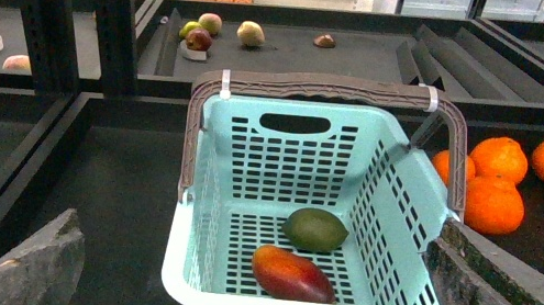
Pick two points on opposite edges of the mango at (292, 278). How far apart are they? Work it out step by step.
Real size: about 10.3 cm
Opposite edges: (253, 264), (333, 293)
Size in pixels = sqrt((333 - 253)^2 + (293 - 264)^2) = 85 px
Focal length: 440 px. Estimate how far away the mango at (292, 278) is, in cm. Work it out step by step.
Depth = focal length * real size / size in pixels = 440 * 10.3 / 85 = 53.3 cm
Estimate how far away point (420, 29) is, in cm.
164.1
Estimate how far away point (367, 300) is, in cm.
56.9
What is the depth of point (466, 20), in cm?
165.0
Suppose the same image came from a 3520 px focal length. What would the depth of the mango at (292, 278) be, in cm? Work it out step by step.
Depth = focal length * real size / size in pixels = 3520 * 10.3 / 85 = 426.5 cm
